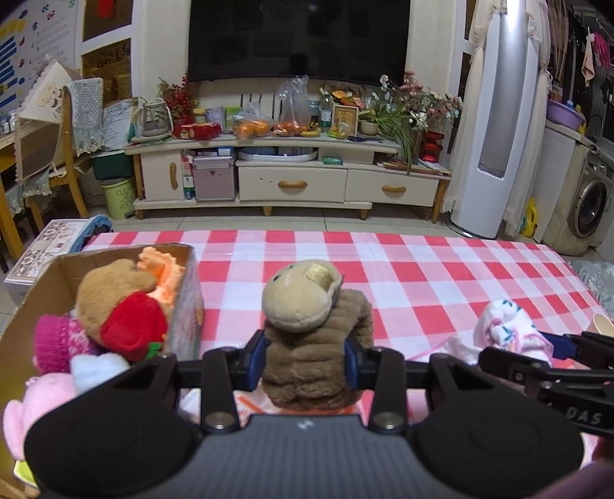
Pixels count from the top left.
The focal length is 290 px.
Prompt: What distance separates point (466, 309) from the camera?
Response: 14.7 in.

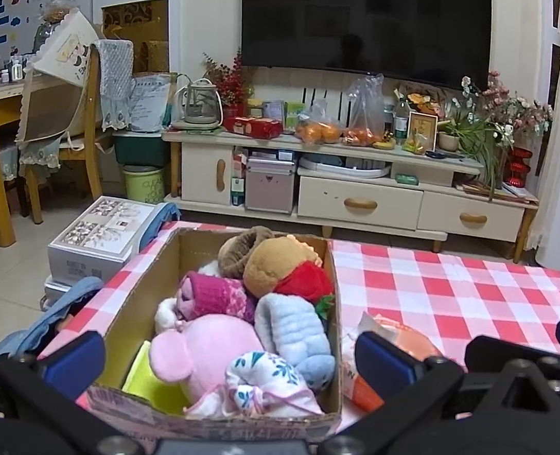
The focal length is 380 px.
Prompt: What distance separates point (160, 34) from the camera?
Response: 65.3 in.

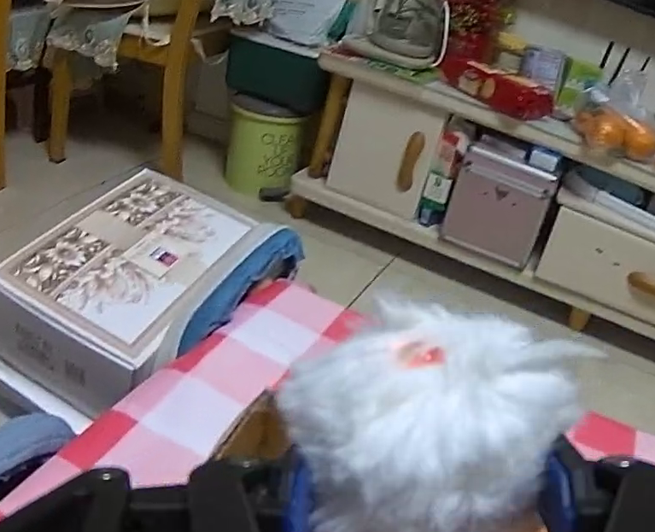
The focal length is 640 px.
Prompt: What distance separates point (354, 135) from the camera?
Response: 54.3 in.

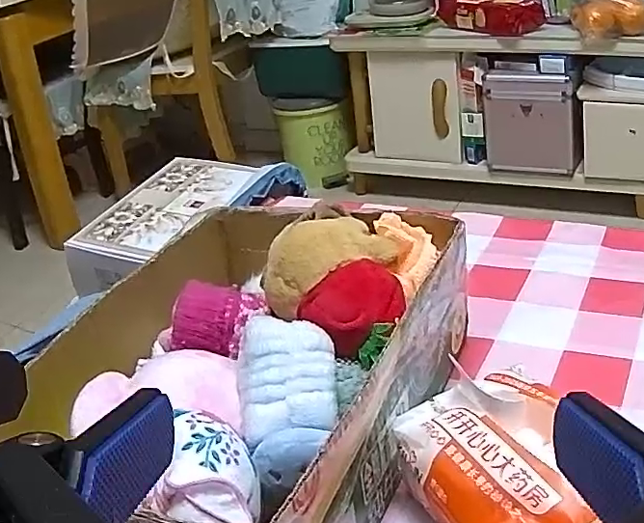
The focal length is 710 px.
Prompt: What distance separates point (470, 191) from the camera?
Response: 65.6 in.

